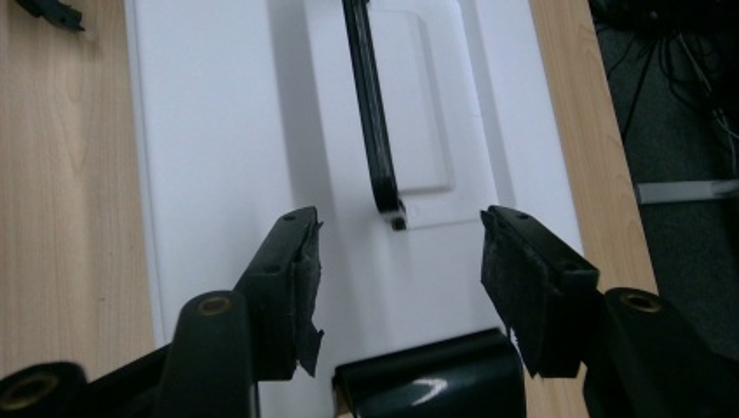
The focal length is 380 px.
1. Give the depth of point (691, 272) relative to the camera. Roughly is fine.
~50 inches
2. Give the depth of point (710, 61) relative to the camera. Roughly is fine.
~57 inches
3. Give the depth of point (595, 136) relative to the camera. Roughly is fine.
~15 inches
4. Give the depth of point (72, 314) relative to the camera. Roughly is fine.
~9 inches
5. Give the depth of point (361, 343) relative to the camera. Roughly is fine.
~6 inches
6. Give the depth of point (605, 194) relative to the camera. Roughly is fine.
~15 inches
